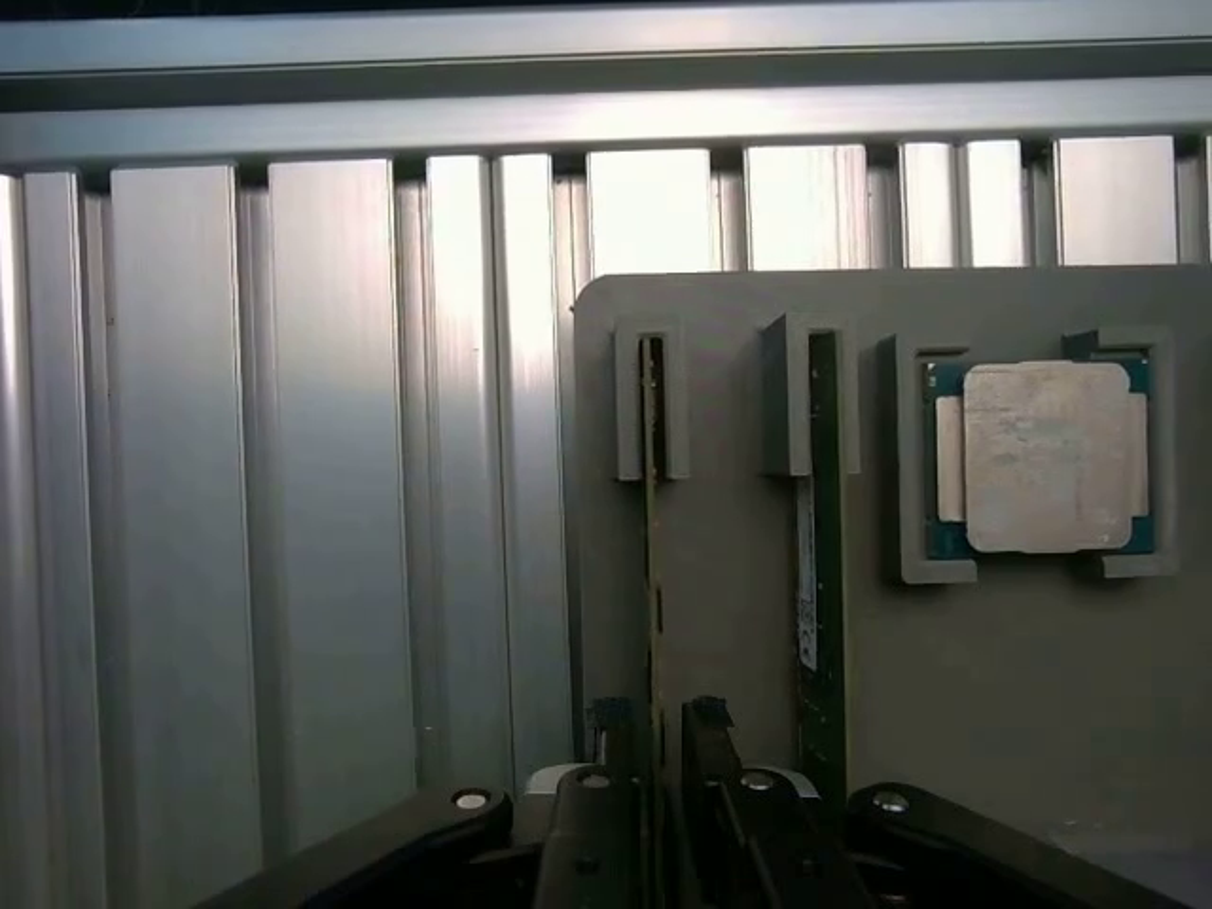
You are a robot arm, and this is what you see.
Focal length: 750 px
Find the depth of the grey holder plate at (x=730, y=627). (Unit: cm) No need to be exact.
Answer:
18
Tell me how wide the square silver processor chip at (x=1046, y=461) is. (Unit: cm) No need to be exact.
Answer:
4
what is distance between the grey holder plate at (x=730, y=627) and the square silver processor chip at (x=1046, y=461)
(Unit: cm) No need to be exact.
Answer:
8
